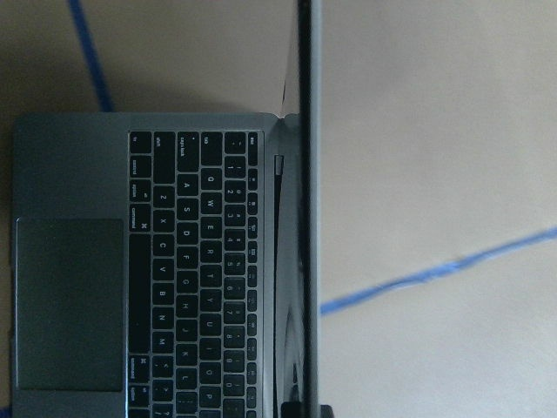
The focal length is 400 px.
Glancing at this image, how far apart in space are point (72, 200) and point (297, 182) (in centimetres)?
25.8

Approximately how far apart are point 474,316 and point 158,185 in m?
0.279

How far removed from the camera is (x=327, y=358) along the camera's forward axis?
1.107 ft

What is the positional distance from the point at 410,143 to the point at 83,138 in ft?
0.846

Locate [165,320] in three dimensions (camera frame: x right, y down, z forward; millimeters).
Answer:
(-81, 79, 290)

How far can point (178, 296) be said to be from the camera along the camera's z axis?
29.1 centimetres

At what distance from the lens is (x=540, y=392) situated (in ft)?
1.130

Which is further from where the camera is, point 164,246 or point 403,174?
point 403,174

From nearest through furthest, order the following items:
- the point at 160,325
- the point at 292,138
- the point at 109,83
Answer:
the point at 292,138 < the point at 160,325 < the point at 109,83

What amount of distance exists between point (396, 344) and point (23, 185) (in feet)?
1.048

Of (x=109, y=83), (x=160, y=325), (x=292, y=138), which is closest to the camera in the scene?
(x=292, y=138)

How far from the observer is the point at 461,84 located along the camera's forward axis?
0.341m

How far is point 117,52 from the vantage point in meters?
0.331

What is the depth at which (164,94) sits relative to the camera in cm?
33.2

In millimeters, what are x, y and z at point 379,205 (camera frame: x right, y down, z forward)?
(84, -5, 339)

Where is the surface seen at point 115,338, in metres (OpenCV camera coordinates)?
(-0.118, 0.092, 0.292)

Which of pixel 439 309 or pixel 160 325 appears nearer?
pixel 160 325

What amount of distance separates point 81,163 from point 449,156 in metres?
0.292

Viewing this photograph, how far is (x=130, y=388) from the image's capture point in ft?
0.948

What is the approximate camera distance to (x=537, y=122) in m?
0.343

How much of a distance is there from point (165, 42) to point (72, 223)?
0.533ft

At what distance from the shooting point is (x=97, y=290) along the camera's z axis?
294 mm

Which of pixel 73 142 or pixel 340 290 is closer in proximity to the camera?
pixel 73 142
